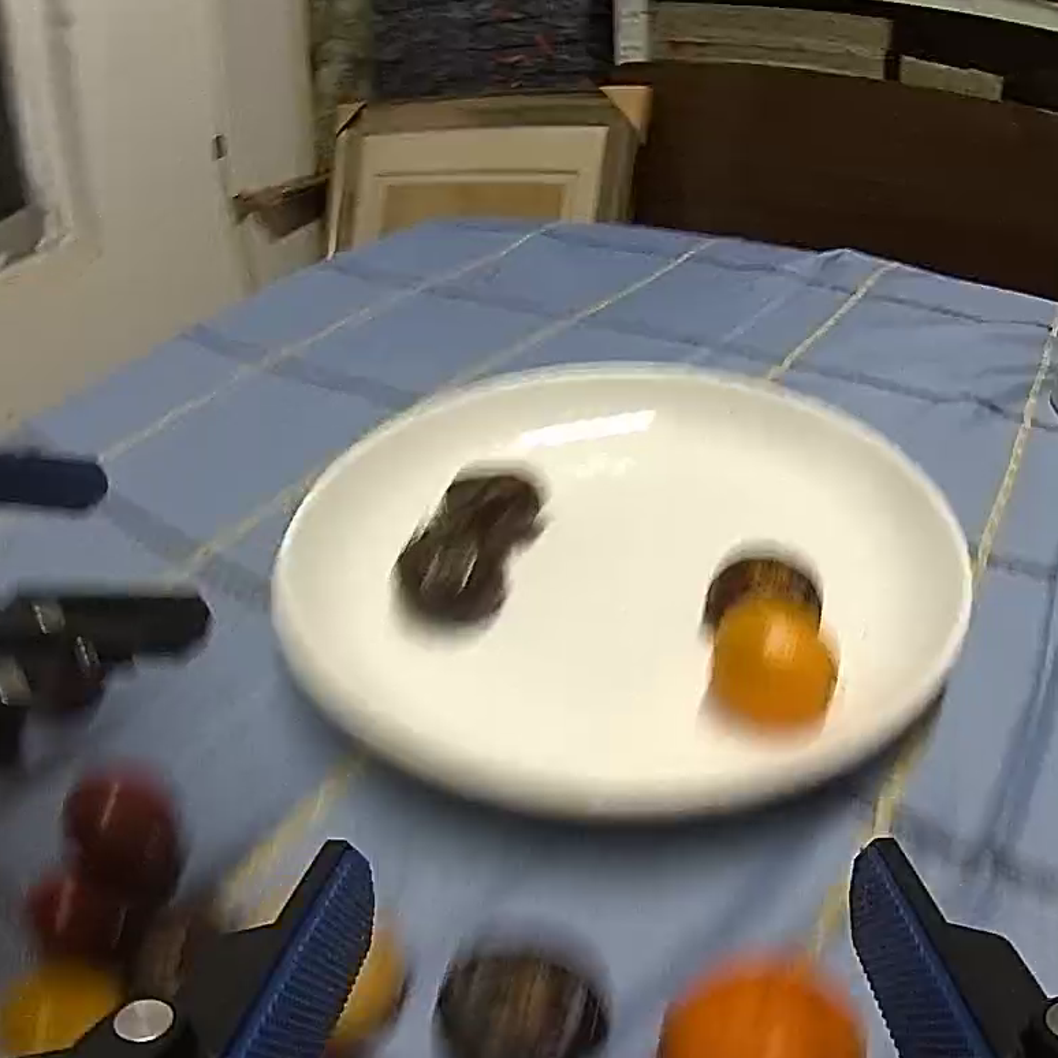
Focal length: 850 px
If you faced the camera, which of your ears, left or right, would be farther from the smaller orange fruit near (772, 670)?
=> right
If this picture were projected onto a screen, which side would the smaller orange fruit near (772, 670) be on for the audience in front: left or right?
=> right
